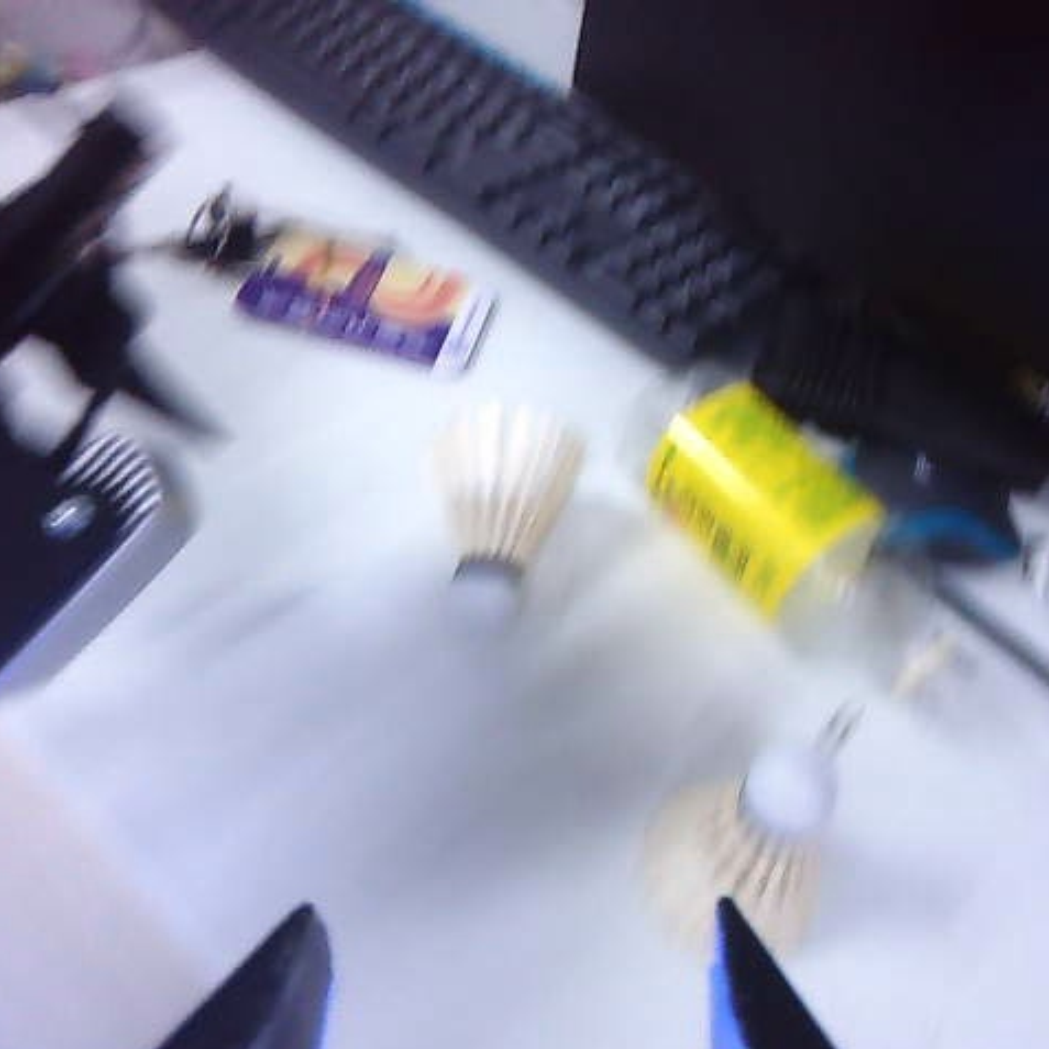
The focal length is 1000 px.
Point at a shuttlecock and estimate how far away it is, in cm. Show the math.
Position in the image: (504, 460)
Endpoints: (459, 555), (532, 409)
Apparent span = sqrt((532 - 459)^2 + (555 - 409)^2) = 163 px
Real span ≈ 6.4 cm
Distance from the camera = focal length * real span / apparent span = 1000 * 6.4 / 163 = 39.3 cm
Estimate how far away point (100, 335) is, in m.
0.26
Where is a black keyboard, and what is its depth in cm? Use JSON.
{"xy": [517, 159], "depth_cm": 55.1}
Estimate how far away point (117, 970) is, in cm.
34.7
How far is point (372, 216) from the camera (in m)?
0.54
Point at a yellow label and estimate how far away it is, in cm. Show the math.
Position in the image: (737, 478)
Endpoints: (678, 414), (819, 556)
Apparent span = sqrt((819 - 678)^2 + (556 - 414)^2) = 200 px
Real span ≈ 8.2 cm
Distance from the camera = focal length * real span / apparent span = 1000 * 8.2 / 200 = 41.0 cm
